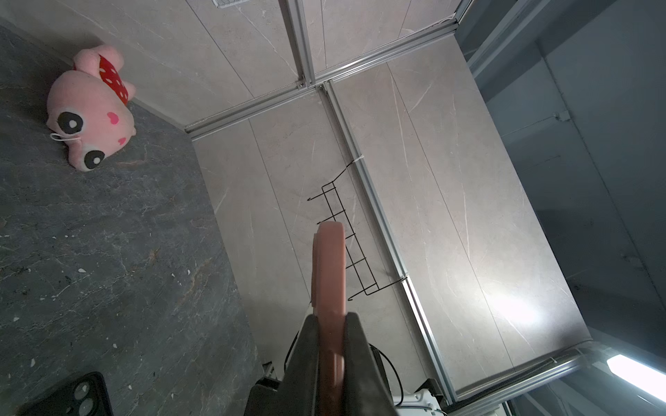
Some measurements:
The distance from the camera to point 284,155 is 77.8cm.
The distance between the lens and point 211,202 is 76.9cm.
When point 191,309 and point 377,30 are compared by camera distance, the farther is point 377,30.
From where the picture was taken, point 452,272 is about 72.3cm away.
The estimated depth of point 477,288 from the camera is 71.6cm.
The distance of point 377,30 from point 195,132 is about 63.7cm.
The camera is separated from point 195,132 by 75.9cm.
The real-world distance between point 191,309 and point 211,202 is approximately 36.9cm.
